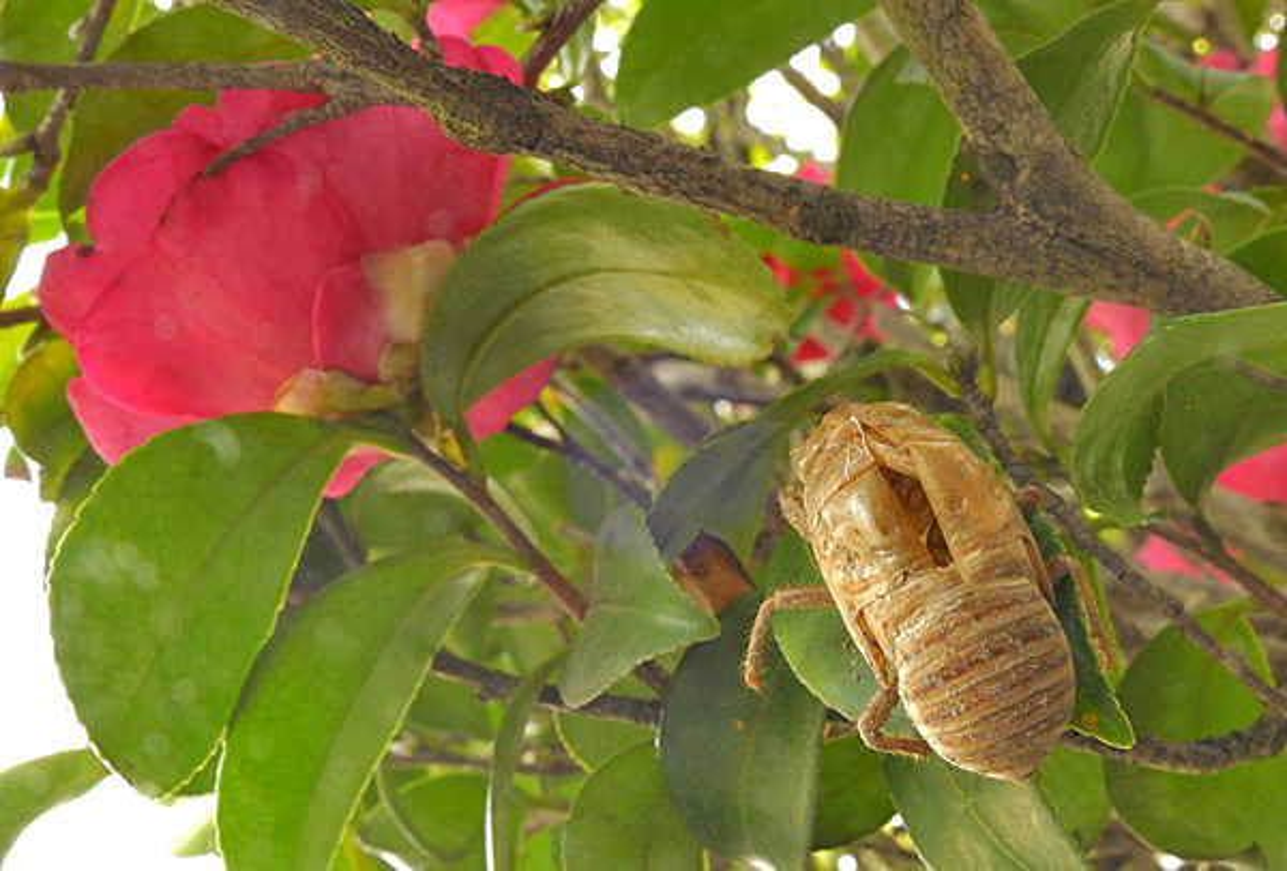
camera range to the green leaf seen at (x=183, y=582) = 20.6 cm
the camellia flower seen at (x=273, y=267) ↔ the green leaf seen at (x=183, y=582) distance = 3.2 cm
depth reading for the camellia flower seen at (x=273, y=267) = 20.9 cm
distance from camera to point (x=833, y=646) = 19.3 cm
distance between point (x=1161, y=258) and point (x=172, y=183) = 9.6 cm
point (x=676, y=282) distance from lens = 20.8 cm
point (x=833, y=646) to point (x=676, y=282) dist = 4.0 cm
